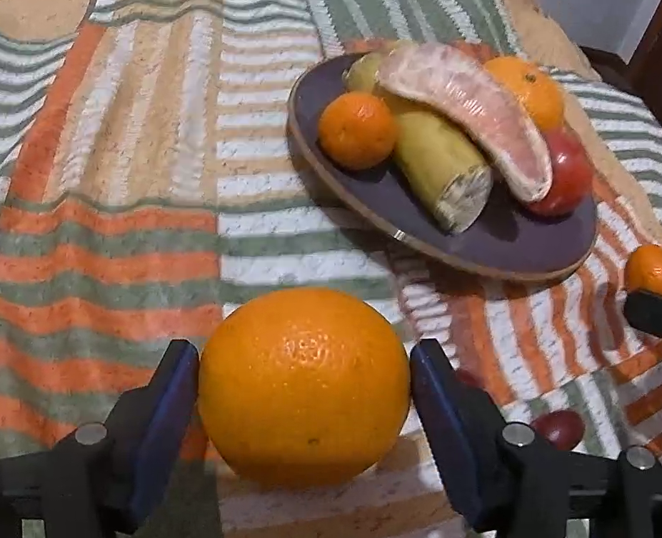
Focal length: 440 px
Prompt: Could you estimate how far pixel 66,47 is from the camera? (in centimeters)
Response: 23.7 centimeters

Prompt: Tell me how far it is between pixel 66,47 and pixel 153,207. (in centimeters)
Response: 17.1 centimeters

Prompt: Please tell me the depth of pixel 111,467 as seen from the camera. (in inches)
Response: 2.7 inches

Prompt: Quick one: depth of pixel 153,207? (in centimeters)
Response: 18.6 centimeters

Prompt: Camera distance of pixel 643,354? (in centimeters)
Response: 20.1 centimeters

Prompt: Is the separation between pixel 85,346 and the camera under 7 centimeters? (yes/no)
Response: no

